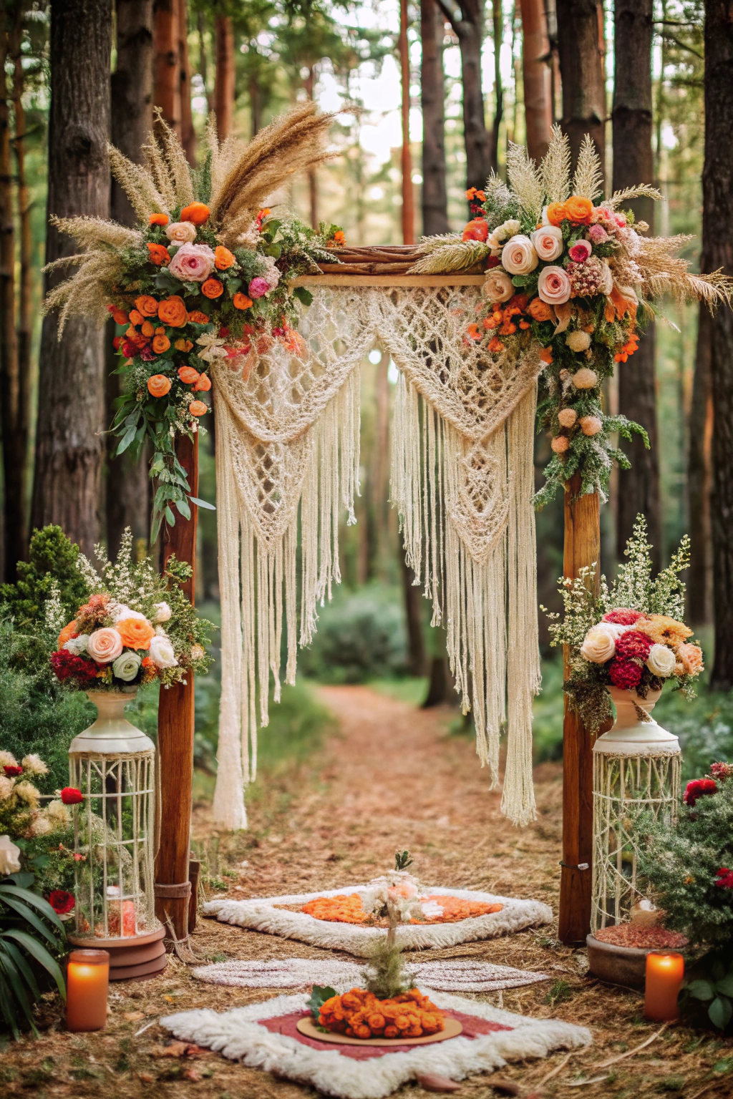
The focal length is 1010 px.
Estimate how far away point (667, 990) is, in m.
3.088
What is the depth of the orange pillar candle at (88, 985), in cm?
304.7
